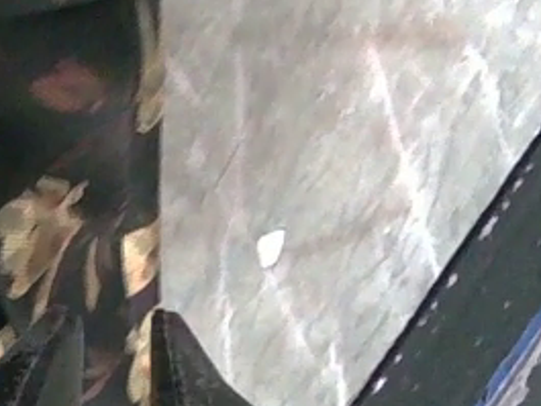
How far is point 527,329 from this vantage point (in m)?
0.333

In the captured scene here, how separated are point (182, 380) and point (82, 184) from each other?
7.7 cm

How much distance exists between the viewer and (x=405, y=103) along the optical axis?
0.244 metres

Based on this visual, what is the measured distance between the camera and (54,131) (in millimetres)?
163

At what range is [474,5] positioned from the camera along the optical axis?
0.247 meters

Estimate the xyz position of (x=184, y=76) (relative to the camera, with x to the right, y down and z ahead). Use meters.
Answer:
(-0.020, -0.028, 0.196)

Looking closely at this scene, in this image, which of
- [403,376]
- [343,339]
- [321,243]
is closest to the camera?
[321,243]

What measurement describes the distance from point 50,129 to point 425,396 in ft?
0.629

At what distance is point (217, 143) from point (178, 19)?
0.033 m

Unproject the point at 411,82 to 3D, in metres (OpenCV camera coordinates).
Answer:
(0.036, -0.032, 0.243)

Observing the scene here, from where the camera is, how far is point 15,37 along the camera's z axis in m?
0.150

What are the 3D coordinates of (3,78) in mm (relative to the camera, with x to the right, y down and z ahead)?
(-48, -22, 152)

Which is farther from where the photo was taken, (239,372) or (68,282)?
(239,372)

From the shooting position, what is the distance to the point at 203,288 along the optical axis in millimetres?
225

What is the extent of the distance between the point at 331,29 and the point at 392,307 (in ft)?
0.324

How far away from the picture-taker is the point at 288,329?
252mm

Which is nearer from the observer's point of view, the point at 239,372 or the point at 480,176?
the point at 239,372

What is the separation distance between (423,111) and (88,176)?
112 millimetres

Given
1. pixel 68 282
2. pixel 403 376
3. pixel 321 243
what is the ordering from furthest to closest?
pixel 403 376 → pixel 321 243 → pixel 68 282

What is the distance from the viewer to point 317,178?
235 mm

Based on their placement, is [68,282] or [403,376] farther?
[403,376]

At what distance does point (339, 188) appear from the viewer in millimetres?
242

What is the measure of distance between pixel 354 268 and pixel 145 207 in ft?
0.277
